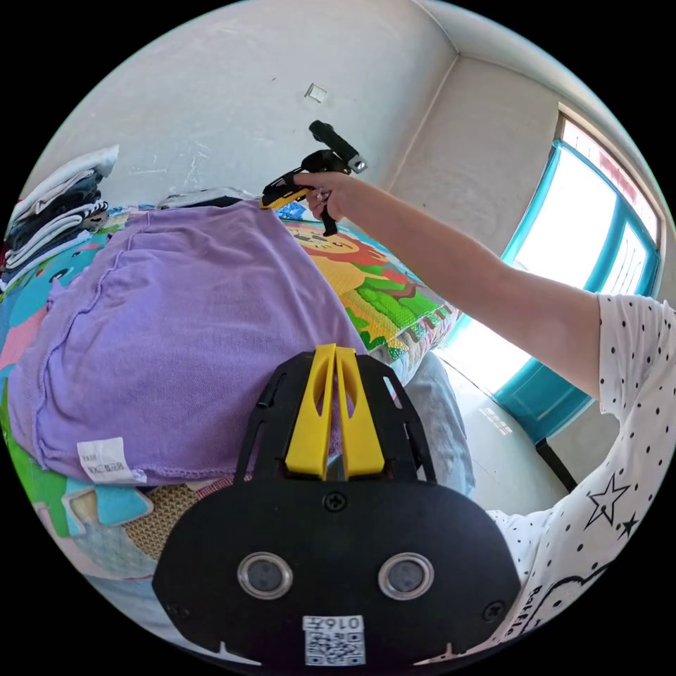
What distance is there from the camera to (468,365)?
197.4cm

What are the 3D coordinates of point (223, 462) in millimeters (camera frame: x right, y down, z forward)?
(-72, 71, 96)

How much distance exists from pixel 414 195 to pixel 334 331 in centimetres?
197.4

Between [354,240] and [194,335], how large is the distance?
75.3 cm

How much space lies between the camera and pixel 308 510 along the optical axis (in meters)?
0.043

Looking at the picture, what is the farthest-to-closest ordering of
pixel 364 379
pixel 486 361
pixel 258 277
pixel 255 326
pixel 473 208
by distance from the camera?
pixel 486 361 > pixel 473 208 > pixel 258 277 > pixel 255 326 > pixel 364 379

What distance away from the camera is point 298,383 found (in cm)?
9.3

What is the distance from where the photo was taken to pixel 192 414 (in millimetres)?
104

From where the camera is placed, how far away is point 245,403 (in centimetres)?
12.6

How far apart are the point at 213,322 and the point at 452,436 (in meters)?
0.482

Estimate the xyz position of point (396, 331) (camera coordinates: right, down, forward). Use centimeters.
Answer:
(9.0, -2.3, 31.0)

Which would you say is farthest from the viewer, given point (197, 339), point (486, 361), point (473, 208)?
point (486, 361)

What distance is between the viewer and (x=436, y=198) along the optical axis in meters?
1.360

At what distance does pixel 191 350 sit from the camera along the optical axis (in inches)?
5.01

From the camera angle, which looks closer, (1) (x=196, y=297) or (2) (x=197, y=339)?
(2) (x=197, y=339)

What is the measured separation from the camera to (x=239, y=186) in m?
0.768

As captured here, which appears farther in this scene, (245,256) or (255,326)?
(245,256)

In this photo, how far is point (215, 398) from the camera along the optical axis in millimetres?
117

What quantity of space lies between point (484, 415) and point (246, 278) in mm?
2179

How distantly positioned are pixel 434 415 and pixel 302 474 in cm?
42.1

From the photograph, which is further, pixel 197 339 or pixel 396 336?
pixel 396 336

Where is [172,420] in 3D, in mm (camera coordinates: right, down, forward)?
(-109, 48, 94)

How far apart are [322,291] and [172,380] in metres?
0.195
